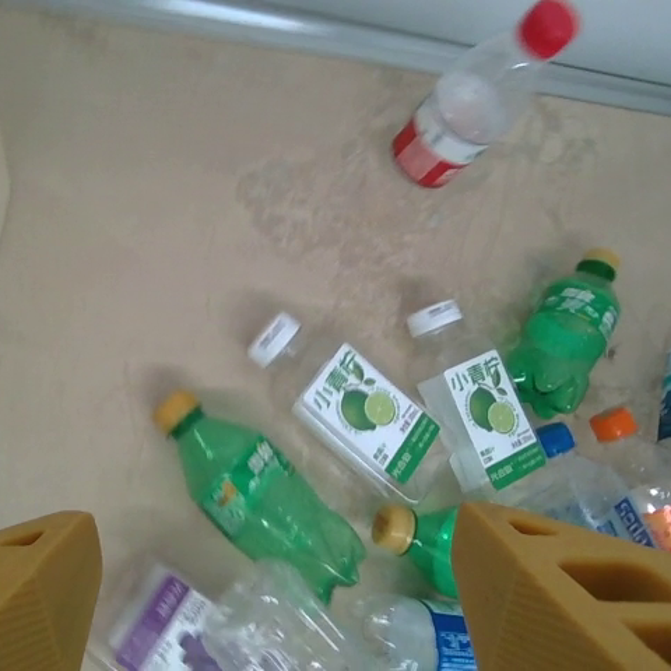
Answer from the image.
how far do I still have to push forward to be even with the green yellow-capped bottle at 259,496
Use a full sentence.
Looking down the gripper's axis, the fingertips are behind the green yellow-capped bottle at 259,496 by 17.9 centimetres.
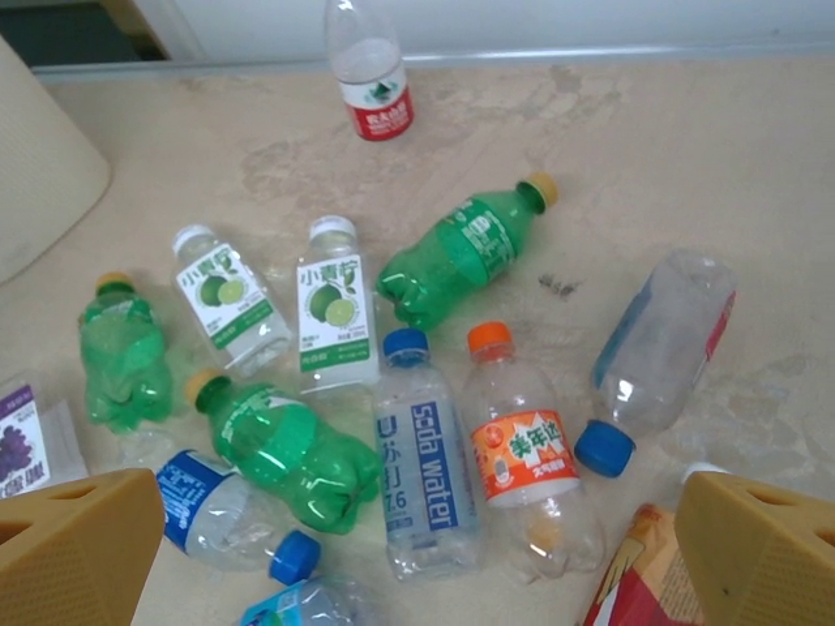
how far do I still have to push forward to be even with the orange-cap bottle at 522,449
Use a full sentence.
Looking down the gripper's axis, the fingertips are behind the orange-cap bottle at 522,449 by 15.7 centimetres.
